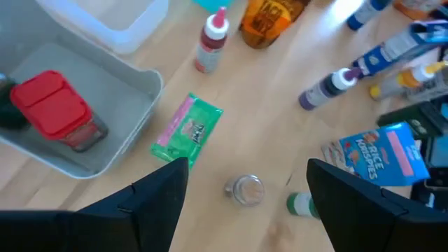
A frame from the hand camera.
Which way, right or left, is the correct direction to pan the camera to centre the red-lidded jar seen at (45, 98)? left
Using column numbers that increase to the right, is the column of the red-lidded jar seen at (45, 98) the smaller number compared with the green-lidded jar seen at (301, 206)? yes
If you index the photo as a matrix with rows counted from the top, does the red-lidded jar seen at (45, 98) sit in an earlier row than the red-capped bottle seen at (213, 34)? no
Taking image rows numbered from the bottom, is the row of the red-capped bottle seen at (213, 34) minus the row of the red-lidded jar seen at (45, 98) positive or negative? positive
